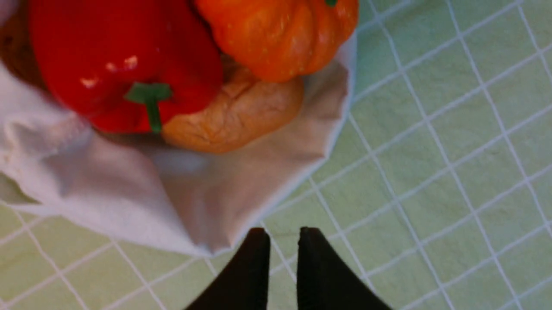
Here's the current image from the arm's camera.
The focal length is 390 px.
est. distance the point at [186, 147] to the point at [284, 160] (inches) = 2.4
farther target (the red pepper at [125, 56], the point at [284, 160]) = point at [284, 160]
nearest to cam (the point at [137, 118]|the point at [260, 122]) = point at [137, 118]
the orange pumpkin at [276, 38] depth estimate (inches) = 7.1
